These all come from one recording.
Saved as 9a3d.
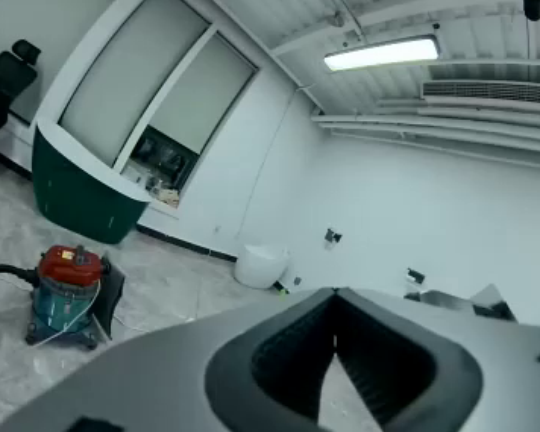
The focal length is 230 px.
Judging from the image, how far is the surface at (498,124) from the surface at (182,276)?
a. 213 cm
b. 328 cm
b.
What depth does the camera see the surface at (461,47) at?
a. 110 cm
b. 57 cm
a.
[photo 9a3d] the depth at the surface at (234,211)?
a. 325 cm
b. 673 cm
a.
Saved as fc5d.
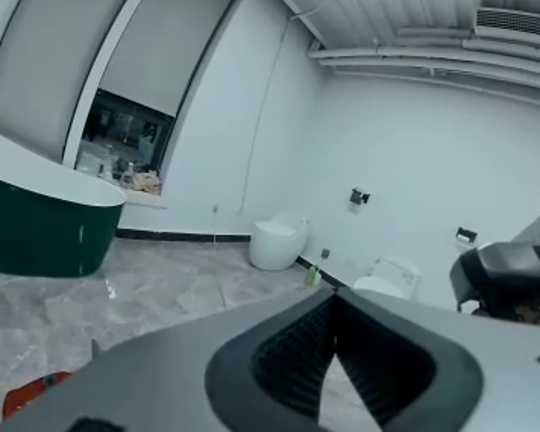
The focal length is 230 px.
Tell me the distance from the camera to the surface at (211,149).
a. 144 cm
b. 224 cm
b.
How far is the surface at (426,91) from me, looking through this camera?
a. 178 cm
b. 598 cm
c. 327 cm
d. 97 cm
a.
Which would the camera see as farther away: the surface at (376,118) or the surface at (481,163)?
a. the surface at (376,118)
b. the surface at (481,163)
a.
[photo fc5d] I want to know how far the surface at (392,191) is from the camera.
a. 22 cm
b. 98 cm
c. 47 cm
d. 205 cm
d.
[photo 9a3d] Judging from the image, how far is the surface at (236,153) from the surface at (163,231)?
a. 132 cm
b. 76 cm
a.
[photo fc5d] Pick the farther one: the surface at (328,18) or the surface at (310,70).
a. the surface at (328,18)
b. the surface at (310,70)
b.
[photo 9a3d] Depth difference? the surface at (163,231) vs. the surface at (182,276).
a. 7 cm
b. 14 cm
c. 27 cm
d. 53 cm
d.
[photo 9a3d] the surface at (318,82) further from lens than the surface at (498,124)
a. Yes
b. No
a.
